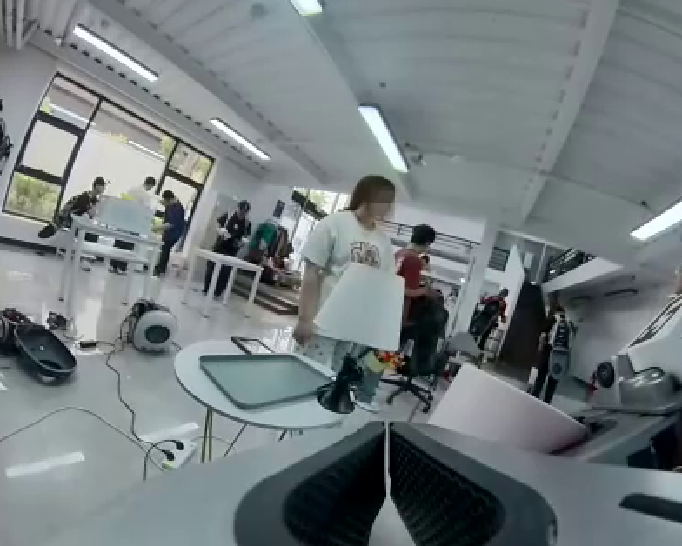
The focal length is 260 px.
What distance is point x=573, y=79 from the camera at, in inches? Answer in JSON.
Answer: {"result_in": 46.8}
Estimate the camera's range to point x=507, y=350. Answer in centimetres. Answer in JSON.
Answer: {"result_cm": 457.2}
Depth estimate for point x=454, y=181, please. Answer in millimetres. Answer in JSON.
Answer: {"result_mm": 3630}
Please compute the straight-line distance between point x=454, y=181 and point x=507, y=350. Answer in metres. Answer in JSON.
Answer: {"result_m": 3.572}
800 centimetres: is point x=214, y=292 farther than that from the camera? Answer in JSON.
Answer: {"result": false}
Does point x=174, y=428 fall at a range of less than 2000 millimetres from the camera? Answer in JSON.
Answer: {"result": true}
